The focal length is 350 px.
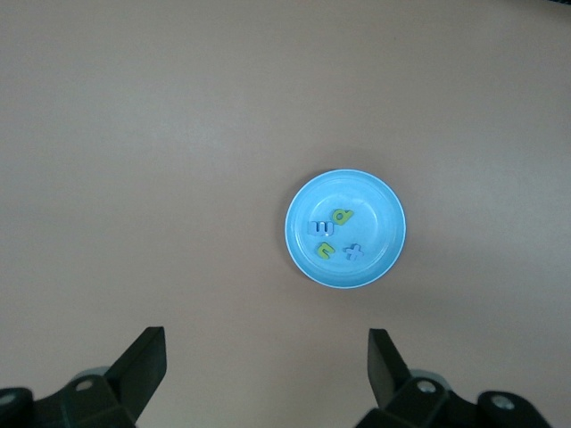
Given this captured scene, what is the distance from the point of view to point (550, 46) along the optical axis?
22.34 inches

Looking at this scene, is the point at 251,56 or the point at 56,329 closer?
the point at 251,56

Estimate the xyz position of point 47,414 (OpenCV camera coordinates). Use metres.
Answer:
(-0.070, 0.057, 0.100)

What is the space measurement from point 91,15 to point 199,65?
0.195m

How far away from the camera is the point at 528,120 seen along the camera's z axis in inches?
22.83

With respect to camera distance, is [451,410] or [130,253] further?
[130,253]

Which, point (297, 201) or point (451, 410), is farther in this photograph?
point (297, 201)

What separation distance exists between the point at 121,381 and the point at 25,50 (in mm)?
686

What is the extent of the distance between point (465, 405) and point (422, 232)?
52.9 cm

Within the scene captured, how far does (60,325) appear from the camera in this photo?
0.624 m

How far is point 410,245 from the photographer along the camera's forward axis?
603 millimetres

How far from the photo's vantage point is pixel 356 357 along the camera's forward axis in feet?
2.051

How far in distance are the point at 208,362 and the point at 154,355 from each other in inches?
21.29

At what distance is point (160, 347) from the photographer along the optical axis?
147 mm

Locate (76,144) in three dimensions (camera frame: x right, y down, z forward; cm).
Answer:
(-36.5, -12.7, 59.0)

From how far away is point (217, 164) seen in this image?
0.591 meters

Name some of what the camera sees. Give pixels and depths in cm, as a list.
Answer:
- blue plate [378,205]: 58.7 cm

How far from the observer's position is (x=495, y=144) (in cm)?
58.4
